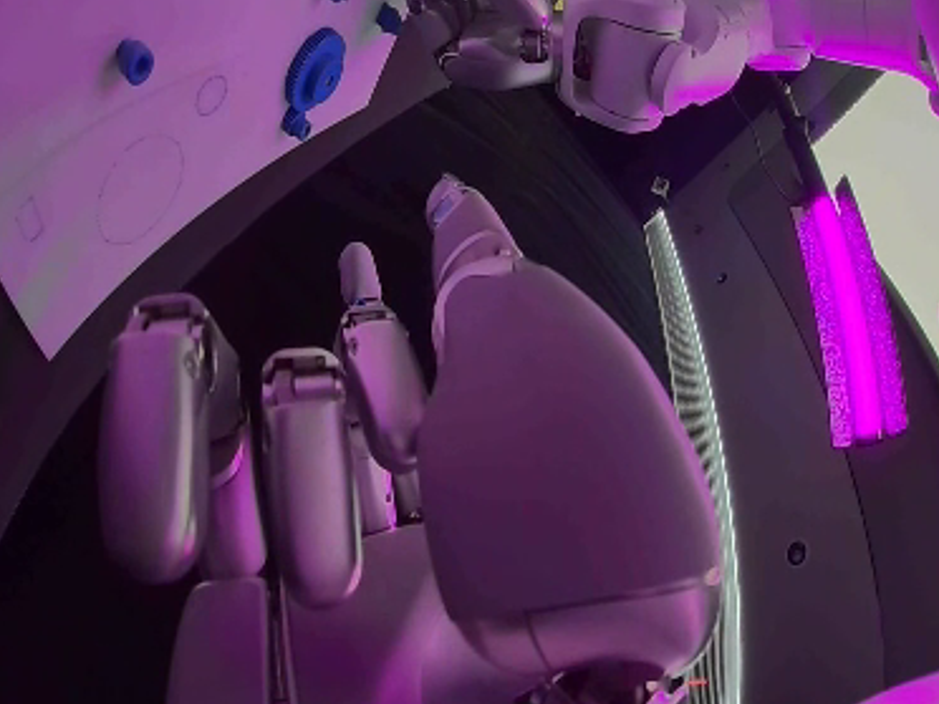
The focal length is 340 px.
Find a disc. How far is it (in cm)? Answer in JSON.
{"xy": [319, 66], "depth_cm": 22.4}
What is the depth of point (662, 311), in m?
2.009
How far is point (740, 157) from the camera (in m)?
1.815
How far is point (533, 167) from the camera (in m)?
1.792
